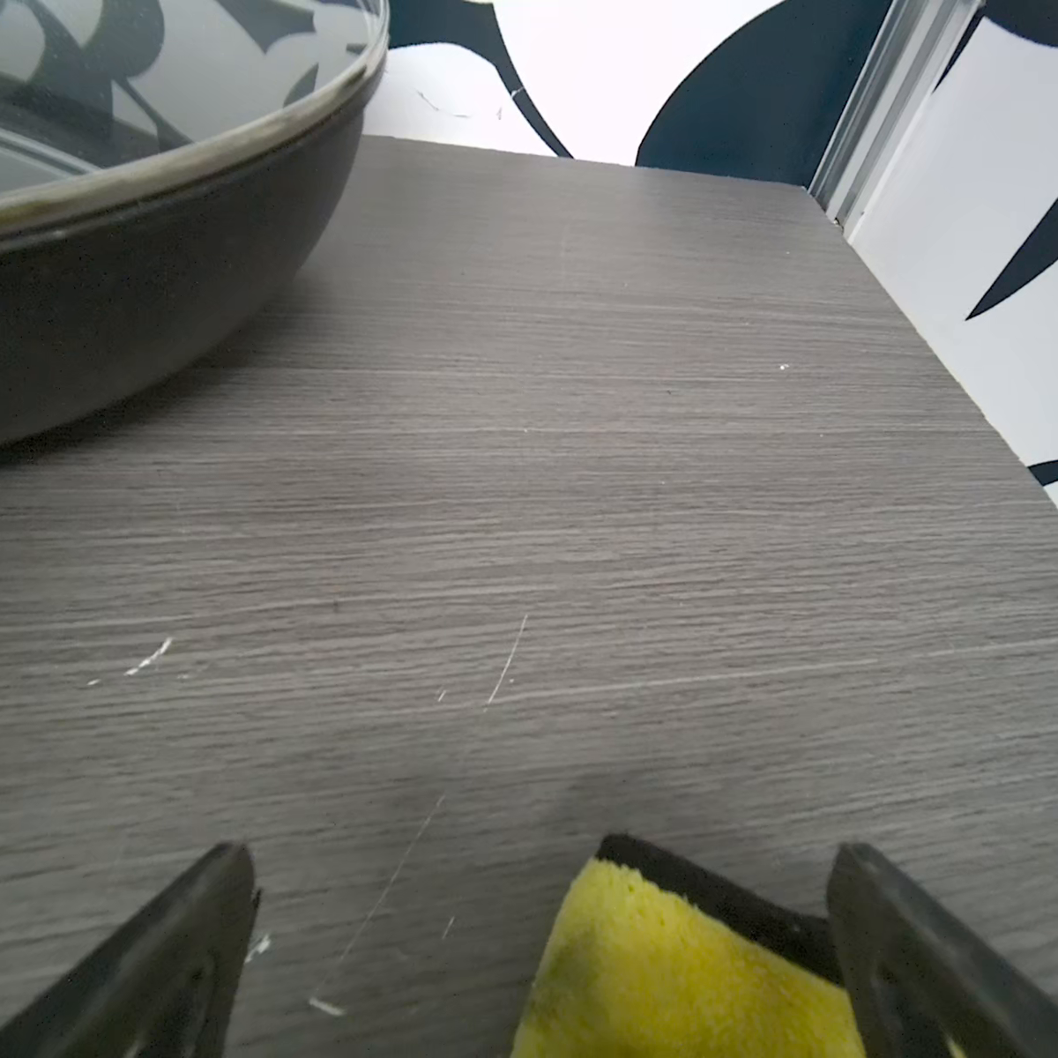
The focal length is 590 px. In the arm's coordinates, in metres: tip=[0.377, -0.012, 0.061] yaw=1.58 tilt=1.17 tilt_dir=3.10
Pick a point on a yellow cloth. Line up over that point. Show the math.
Yellow cloth: pixel (654, 982)
Spot straight below the gripper: (565, 911)
Offset right in the image ~ 0.016 m
Offset up in the image ~ -0.011 m
Image right, in the arm's axes = (cos(yaw), sin(yaw)) = (cos(1.58), sin(1.58)) = (-0.009, 1.000)
Image up, in the arm's axes = (-sin(yaw), cos(yaw)) = (-1.000, -0.009)
Move = offset right * image right + offset up * image up = 0.016 * (-0.009, 1.000) + (-0.011) * (-1.000, -0.009) = (0.011, 0.016) m
Goal = tip + move = (0.377, -0.012) + (0.011, 0.016) = (0.388, 0.004) m
Distance to move = sqrt(0.011**2 + 0.016**2) = 0.019 m
Already lined up (within 0.02 m)? 0.019 < 0.02, so yes
